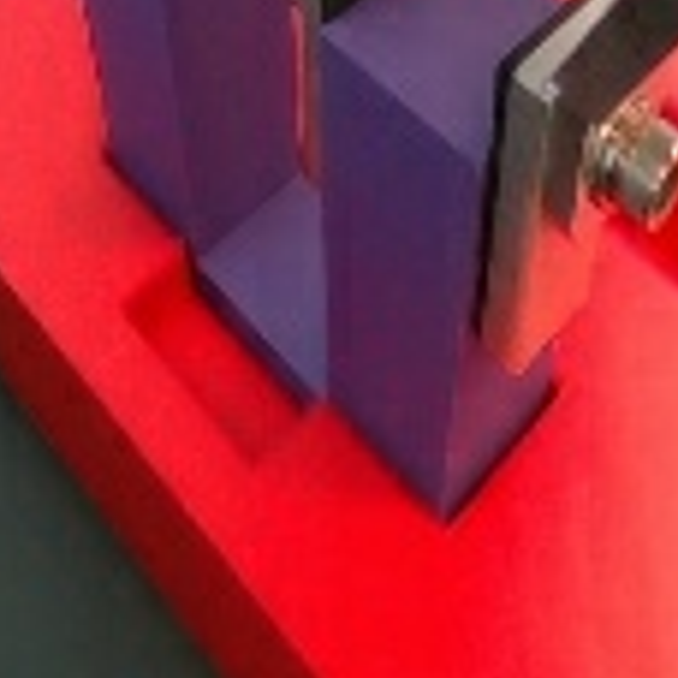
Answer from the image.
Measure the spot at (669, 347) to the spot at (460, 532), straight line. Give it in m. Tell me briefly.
The spot at (669, 347) and the spot at (460, 532) are 0.054 meters apart.

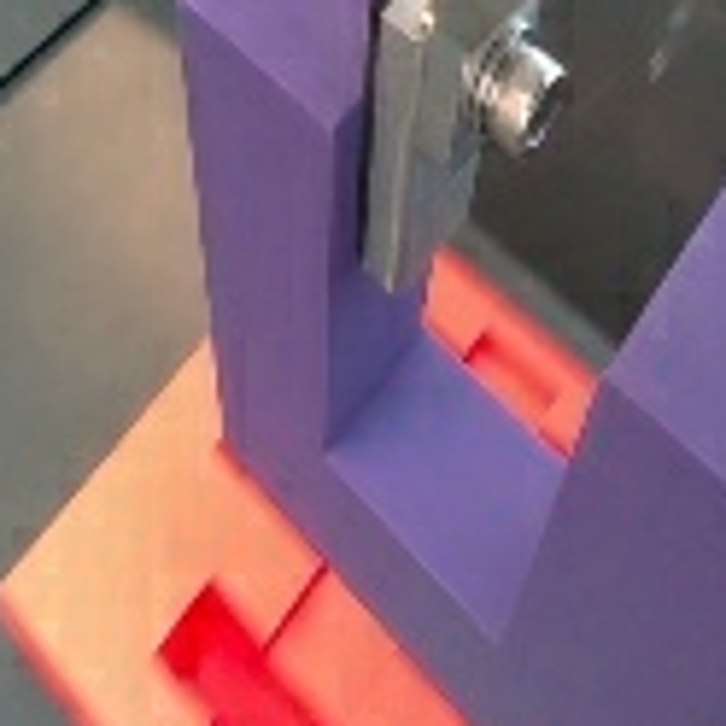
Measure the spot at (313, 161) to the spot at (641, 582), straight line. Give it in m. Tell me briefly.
The spot at (313, 161) and the spot at (641, 582) are 0.060 meters apart.

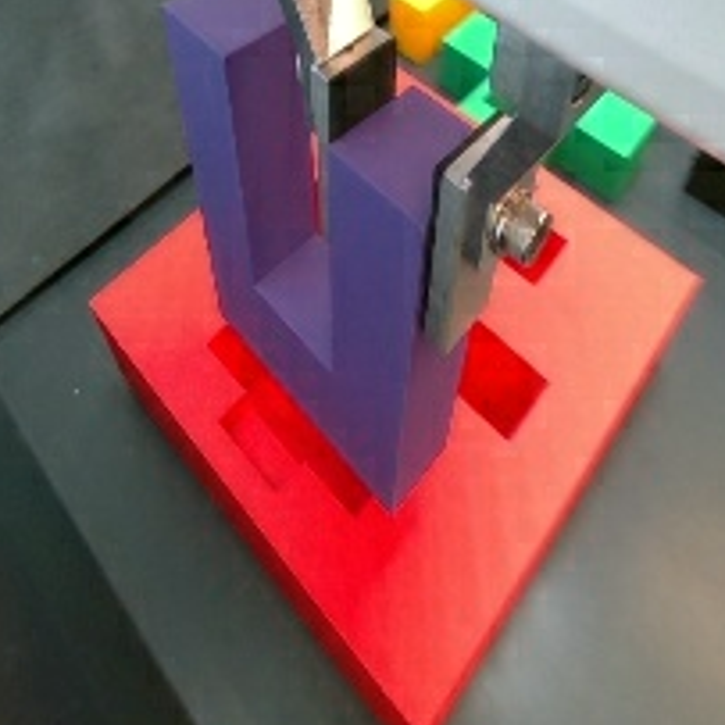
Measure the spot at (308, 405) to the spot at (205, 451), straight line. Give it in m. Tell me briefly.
The spot at (308, 405) and the spot at (205, 451) are 0.067 meters apart.

